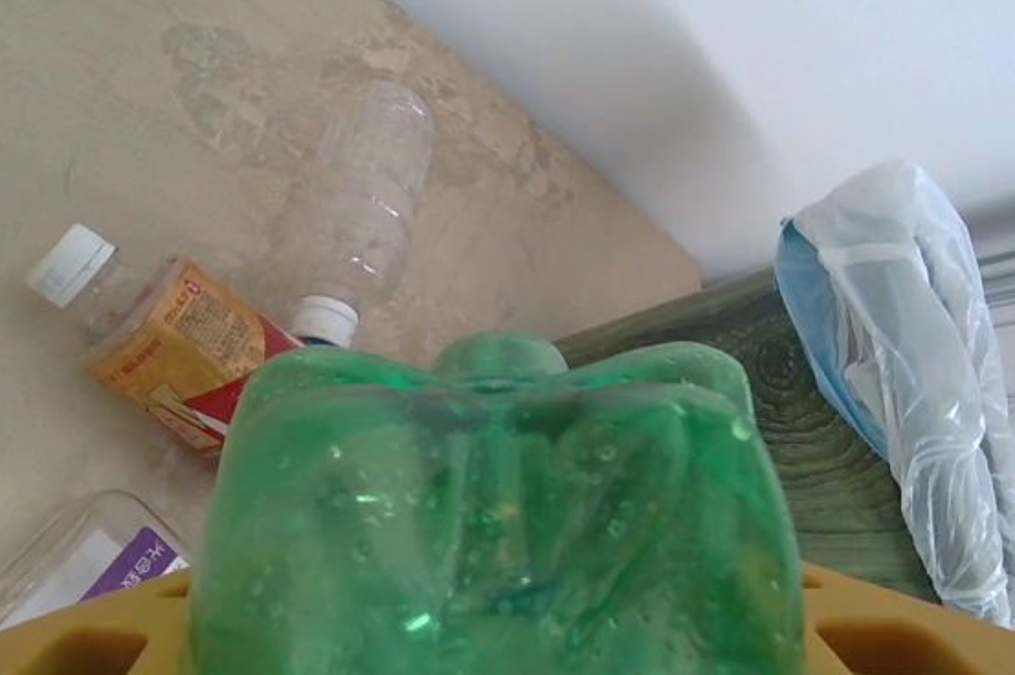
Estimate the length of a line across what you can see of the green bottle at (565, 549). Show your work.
Physical size: about 5.0 cm
Opposite edges: (204, 549), (795, 549)
Apparent size = 795 - 204 = 591 px
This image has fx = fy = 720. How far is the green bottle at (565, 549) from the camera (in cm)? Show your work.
Depth = focal length * physical size / apparent size = 720 * 5.0 / 591 = 6.1 cm
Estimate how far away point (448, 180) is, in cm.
51.9
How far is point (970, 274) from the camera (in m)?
0.454
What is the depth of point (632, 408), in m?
0.062
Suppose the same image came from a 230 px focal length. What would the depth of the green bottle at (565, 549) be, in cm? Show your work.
Depth = focal length * physical size / apparent size = 230 * 5.0 / 591 = 1.9 cm
